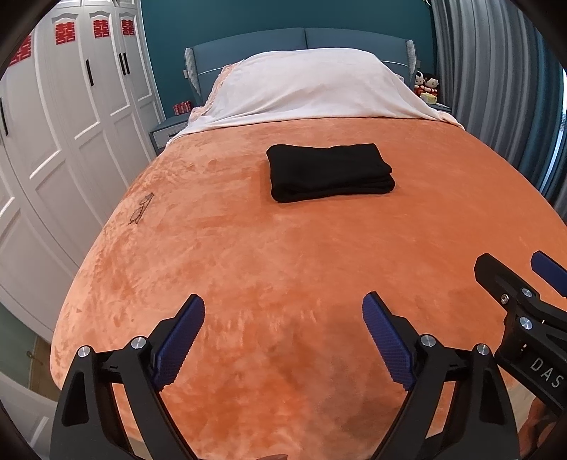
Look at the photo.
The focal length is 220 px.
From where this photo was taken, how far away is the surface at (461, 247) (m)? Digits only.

0.335

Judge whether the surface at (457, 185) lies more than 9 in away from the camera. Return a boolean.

true

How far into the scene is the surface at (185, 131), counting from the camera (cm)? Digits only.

105.0

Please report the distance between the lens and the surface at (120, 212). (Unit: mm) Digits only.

562

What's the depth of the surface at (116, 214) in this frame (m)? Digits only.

0.556

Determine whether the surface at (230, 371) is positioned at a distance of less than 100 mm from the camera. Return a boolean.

false

